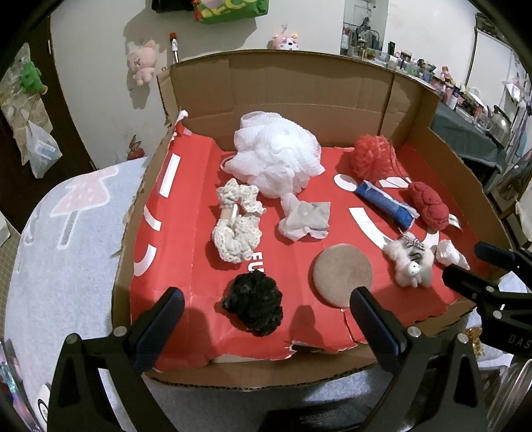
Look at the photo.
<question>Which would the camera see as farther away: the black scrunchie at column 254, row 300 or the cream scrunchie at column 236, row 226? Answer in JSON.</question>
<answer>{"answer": "cream scrunchie"}</answer>
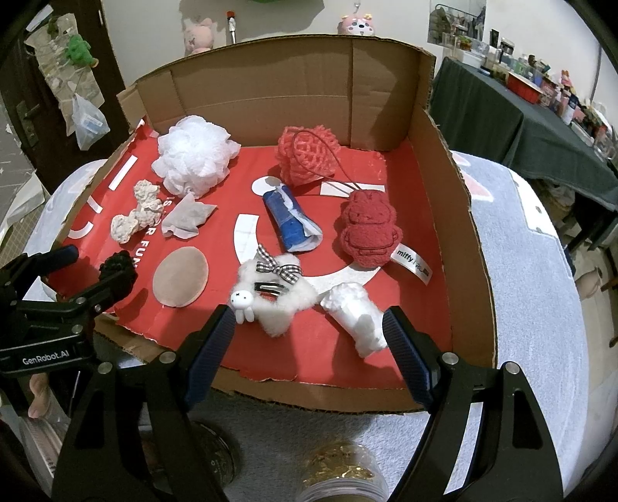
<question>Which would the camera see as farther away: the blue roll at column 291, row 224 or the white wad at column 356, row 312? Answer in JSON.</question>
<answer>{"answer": "blue roll"}</answer>
